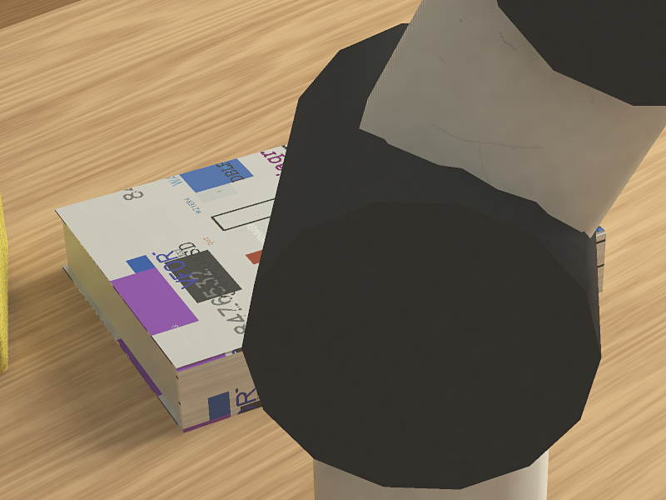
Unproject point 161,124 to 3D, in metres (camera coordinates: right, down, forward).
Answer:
(-0.079, -0.058, 0.843)

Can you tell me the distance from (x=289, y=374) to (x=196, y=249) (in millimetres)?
297

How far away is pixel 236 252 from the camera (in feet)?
2.287

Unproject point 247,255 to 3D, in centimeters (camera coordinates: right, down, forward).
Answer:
(-3.3, 0.2, 69.5)

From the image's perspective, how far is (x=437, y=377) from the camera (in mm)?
404

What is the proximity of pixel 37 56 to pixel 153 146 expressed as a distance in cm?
11.5

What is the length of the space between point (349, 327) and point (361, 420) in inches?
1.02

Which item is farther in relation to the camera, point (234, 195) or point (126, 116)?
point (126, 116)

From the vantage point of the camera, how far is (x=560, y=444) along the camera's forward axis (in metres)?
0.639

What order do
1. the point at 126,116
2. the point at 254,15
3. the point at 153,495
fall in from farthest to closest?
the point at 254,15 > the point at 126,116 > the point at 153,495

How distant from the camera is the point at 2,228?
737 millimetres

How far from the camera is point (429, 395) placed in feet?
1.336

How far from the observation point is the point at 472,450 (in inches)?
16.32

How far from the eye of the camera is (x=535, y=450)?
0.413 meters

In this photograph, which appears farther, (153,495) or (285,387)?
(153,495)

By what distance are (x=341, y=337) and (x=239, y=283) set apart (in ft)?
0.922

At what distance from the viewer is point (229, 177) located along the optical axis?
2.446 feet

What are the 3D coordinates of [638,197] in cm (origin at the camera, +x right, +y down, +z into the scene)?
(13.1, -2.2, 77.7)

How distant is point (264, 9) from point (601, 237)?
0.304 m

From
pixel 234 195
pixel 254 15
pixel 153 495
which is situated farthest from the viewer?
pixel 254 15

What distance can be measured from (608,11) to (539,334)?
7.8cm

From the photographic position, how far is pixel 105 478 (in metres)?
0.630
